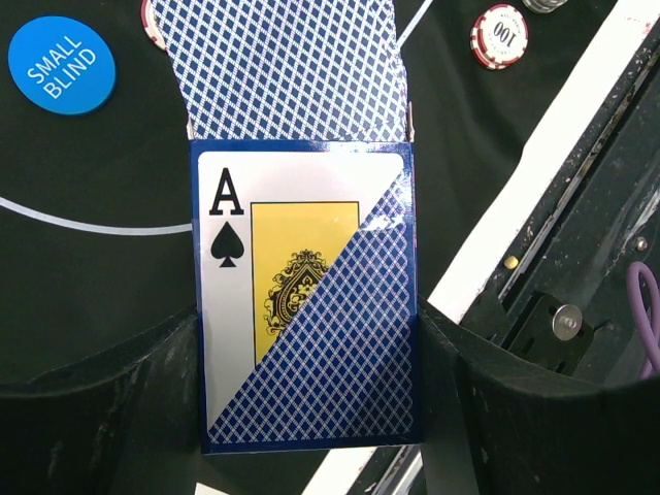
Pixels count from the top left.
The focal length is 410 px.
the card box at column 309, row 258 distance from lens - 4.5 inches
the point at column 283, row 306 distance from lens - 4.5 inches
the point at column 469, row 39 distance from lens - 11.1 inches
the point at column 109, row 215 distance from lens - 9.2 inches
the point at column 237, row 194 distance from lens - 4.4 inches
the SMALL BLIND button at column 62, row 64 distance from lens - 8.5 inches
